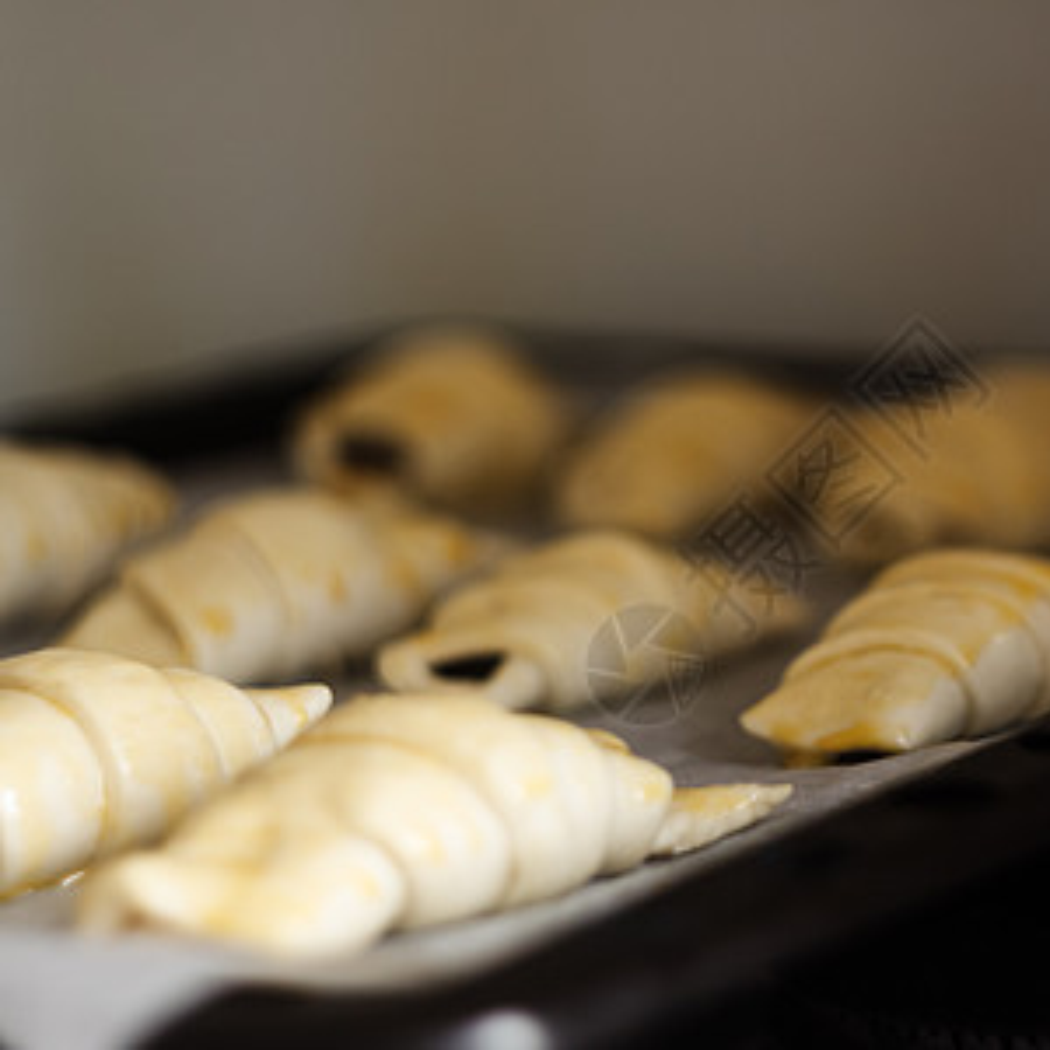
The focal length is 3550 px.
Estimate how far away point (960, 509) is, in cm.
80.4
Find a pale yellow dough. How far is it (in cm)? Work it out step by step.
Position in the image: (407, 827)
Edge pixels: (85, 890), (785, 785)
Span in the image = √((785 - 85)² + (890 - 785)²) = 708 px
Physical span ≈ 11.0 cm
Distance from the camera = focal length × physical span / span in the image = 3550 × 11.0 / 708 = 55.2 cm
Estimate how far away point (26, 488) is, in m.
0.799
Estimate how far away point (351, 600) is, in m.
0.758
